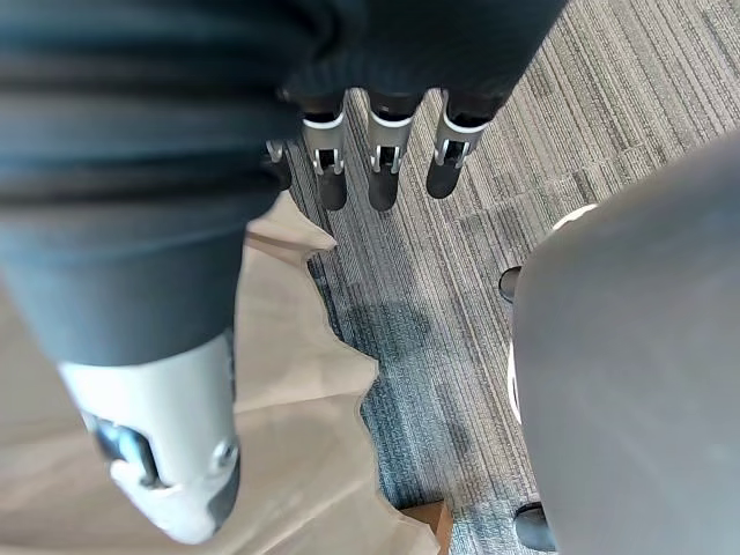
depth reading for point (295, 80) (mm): 65
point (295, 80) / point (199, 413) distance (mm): 65
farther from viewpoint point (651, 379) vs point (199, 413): point (651, 379)
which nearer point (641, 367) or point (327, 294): point (641, 367)
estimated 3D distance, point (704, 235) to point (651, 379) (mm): 42
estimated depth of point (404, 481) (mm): 576
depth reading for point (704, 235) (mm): 93
